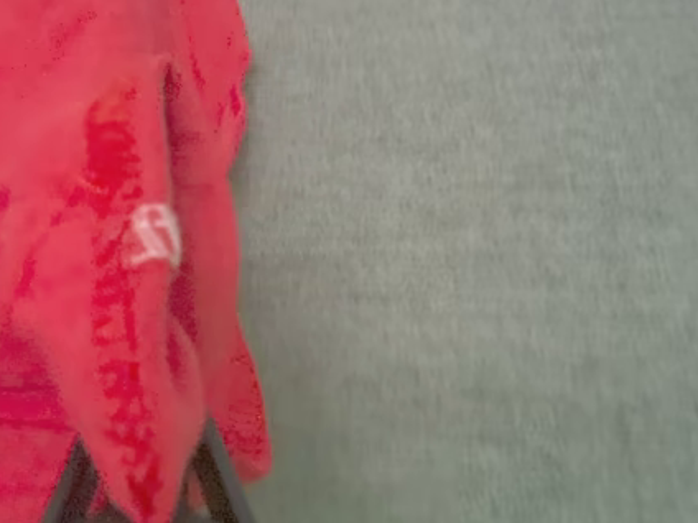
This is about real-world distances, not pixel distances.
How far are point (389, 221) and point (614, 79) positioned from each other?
0.07 m

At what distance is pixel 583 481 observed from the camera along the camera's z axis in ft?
0.51

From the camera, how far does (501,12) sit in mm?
249

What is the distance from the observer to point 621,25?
241mm

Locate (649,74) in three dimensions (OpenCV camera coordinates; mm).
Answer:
(71, -45, 226)

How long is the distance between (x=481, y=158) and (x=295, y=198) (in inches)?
1.75

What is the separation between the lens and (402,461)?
15.8cm

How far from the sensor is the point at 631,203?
0.20m

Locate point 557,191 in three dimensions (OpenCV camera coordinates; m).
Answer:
(0.045, -0.015, 0.201)

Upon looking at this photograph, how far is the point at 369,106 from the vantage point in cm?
22.5

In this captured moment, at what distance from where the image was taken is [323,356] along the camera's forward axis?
0.17 meters

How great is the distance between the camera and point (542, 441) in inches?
6.33

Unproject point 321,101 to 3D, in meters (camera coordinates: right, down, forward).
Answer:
(-0.008, -0.043, 0.228)

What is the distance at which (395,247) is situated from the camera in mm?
192
